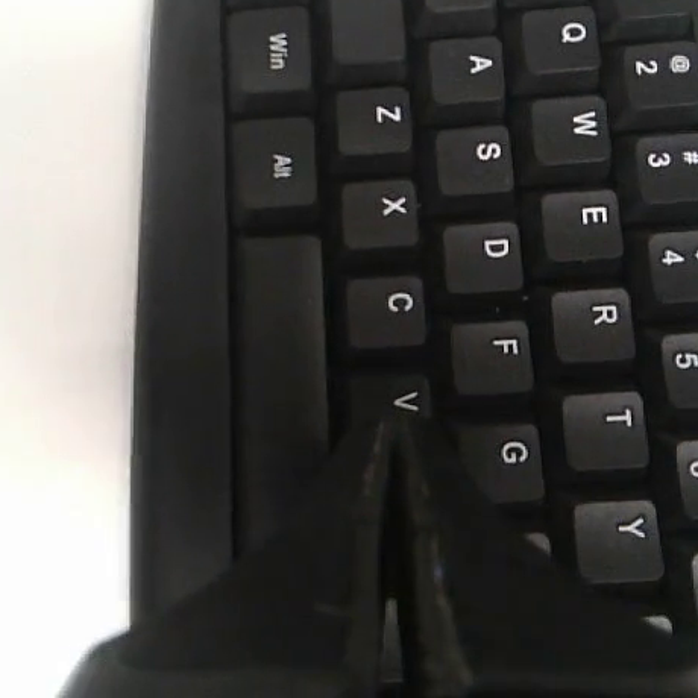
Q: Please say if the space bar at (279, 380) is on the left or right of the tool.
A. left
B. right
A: A.
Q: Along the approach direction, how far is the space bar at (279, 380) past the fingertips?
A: 2 cm.
